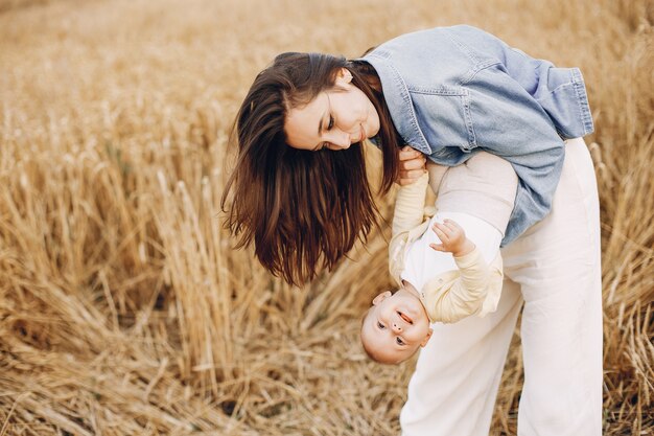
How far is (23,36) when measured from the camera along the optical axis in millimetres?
6031

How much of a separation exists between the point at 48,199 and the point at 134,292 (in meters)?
0.54

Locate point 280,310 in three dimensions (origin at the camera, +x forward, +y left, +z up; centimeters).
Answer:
(266, 20, -39)

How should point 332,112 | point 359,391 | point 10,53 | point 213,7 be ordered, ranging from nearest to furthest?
1. point 332,112
2. point 359,391
3. point 10,53
4. point 213,7

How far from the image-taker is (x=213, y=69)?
381 cm

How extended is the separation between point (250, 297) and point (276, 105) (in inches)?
53.3

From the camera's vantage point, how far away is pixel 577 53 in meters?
3.02

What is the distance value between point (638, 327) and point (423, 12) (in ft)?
10.4

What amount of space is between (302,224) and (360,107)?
13.2 inches

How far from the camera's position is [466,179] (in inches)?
50.1

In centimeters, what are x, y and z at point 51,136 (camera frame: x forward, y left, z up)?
(286, 127, 38)

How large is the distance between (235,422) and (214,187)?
100cm

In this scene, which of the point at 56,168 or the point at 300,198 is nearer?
the point at 300,198

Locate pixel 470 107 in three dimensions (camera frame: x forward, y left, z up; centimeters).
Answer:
(124, -29, 22)

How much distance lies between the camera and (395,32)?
13.4 feet

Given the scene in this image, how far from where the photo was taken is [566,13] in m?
3.86

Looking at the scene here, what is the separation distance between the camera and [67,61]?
4484 mm

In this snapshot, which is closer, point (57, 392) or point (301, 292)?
point (57, 392)

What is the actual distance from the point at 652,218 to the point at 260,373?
1.51 metres

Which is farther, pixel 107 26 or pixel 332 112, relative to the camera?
pixel 107 26

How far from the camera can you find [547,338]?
142 centimetres

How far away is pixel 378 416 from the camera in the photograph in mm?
2166

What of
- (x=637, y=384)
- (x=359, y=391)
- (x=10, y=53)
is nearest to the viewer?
(x=637, y=384)
